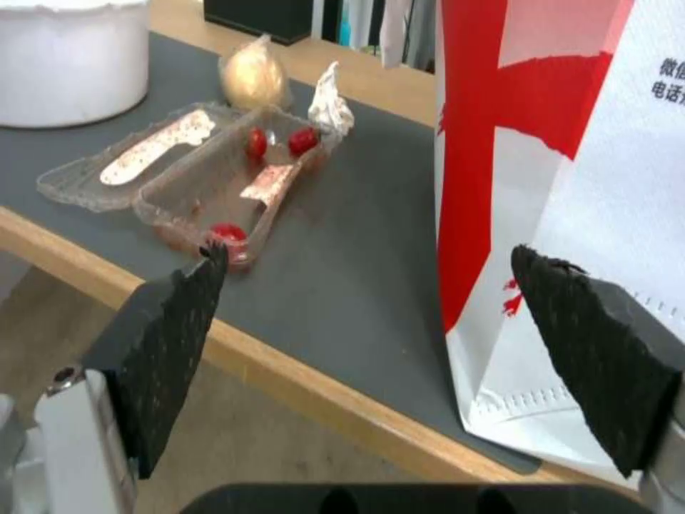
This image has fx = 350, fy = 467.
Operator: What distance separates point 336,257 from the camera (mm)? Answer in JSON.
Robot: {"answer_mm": 306}
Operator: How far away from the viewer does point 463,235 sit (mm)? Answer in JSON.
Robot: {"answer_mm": 209}
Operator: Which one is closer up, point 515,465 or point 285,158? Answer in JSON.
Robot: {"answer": "point 515,465"}
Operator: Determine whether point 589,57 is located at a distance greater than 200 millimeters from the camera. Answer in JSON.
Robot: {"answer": false}
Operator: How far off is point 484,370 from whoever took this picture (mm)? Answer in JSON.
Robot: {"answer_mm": 198}
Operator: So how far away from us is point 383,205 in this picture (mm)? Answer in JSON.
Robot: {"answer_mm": 370}
